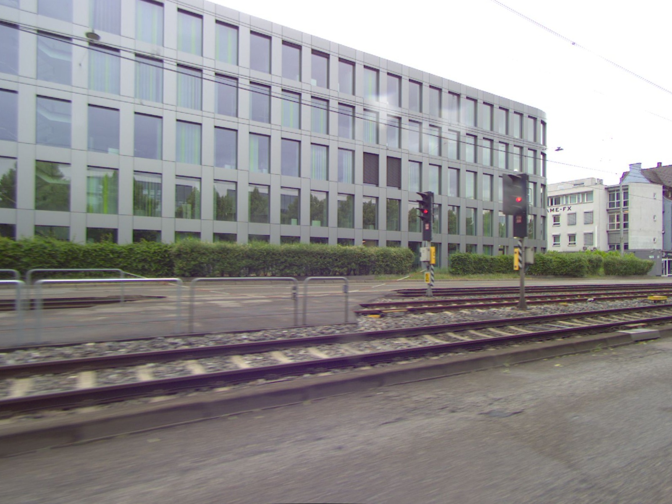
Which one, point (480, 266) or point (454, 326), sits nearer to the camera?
point (454, 326)

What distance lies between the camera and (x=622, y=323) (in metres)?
9.16

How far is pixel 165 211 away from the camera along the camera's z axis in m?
26.1

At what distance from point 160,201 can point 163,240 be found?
18.2 feet

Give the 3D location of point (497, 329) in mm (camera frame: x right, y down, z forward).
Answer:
(3360, 1546, 8743)

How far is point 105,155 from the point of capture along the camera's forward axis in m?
24.3

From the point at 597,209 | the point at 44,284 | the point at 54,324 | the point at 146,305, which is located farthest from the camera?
the point at 597,209

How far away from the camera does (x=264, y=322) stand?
744 centimetres

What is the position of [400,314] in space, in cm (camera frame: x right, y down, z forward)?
(150, 140, 968)

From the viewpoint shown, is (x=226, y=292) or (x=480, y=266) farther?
(x=480, y=266)

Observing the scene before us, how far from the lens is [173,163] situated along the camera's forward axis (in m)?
26.4

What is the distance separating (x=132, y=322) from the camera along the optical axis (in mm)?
6870

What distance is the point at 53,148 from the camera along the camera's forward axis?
22851 mm

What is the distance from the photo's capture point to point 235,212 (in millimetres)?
28627

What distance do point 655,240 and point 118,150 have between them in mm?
71805

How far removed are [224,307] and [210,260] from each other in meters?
12.5

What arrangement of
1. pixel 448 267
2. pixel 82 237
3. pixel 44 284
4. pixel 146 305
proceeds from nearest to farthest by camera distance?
pixel 146 305 → pixel 44 284 → pixel 82 237 → pixel 448 267

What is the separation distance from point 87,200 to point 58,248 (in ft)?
20.2

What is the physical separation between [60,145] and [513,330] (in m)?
25.5

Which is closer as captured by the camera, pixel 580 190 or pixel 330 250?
pixel 330 250

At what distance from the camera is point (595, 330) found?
24.5 ft

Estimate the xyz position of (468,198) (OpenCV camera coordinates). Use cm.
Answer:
(1312, -508, 4172)

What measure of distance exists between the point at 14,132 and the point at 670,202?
8161 cm
